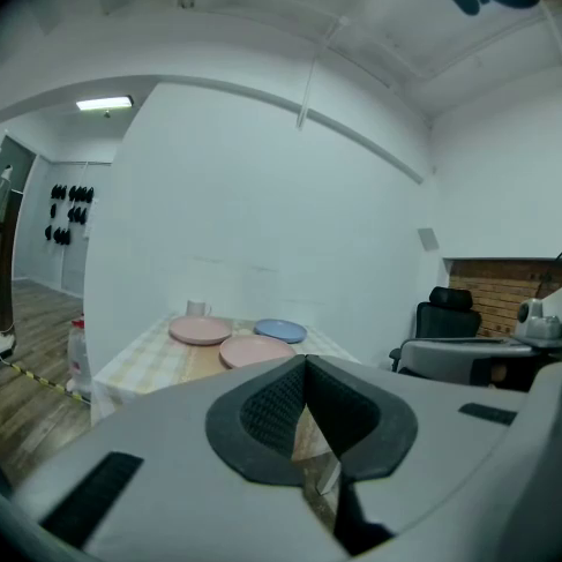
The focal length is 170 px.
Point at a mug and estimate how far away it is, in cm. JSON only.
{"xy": [196, 308], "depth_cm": 70.8}
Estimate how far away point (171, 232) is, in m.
0.747
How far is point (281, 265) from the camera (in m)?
0.961
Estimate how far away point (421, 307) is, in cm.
132.9
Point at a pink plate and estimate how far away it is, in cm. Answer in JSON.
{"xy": [240, 351], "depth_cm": 53.9}
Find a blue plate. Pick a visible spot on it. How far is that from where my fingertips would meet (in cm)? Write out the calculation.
Where the fingertips would meet: at (313, 352), depth ≈ 11.0 cm
Blue plate: at (286, 330), depth ≈ 84.7 cm
Ahead = object depth - fingertip depth = 84.7 - 11.0 = 73.7 cm
Right of the fingertips ≈ -8.4 cm
Down from the fingertips ≈ 23.9 cm
Straight-line distance = sqrt(ahead^2 + right^2 + down^2) = sqrt(73.7^2 + (-8.4)^2 + 23.9^2) = 77.9 cm
